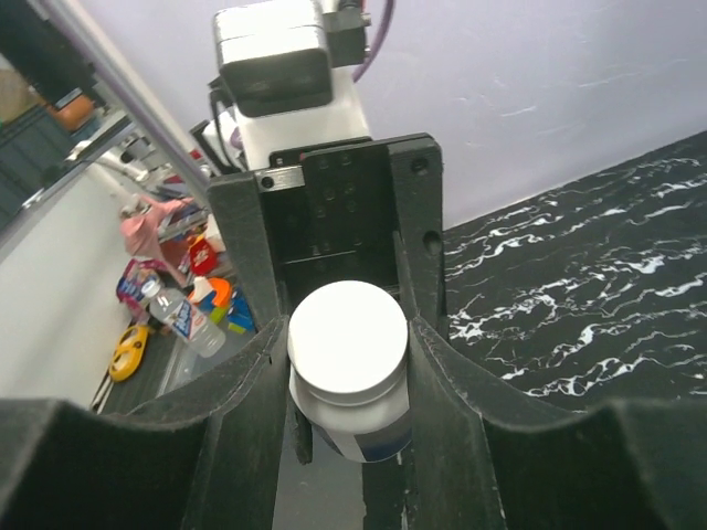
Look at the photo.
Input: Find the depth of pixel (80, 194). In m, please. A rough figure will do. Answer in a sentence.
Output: Pixel (80, 194) lies at roughly 2.6 m from the camera.
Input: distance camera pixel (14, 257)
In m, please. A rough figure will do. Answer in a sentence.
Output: The depth of pixel (14, 257) is 2.1 m.
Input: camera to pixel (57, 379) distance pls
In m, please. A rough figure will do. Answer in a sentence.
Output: The estimated depth of pixel (57, 379) from the camera is 2.2 m.
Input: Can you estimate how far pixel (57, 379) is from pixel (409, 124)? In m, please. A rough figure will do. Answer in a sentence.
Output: A string stretched from pixel (409, 124) to pixel (57, 379) would measure 2.3 m.
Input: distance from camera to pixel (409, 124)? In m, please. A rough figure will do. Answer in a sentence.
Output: From the lens, pixel (409, 124) is about 0.8 m away.
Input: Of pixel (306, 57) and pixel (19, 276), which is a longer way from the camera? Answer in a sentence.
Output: Seen from the camera, of pixel (306, 57) and pixel (19, 276) the further one is pixel (19, 276).
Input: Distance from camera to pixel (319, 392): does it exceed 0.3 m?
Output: no
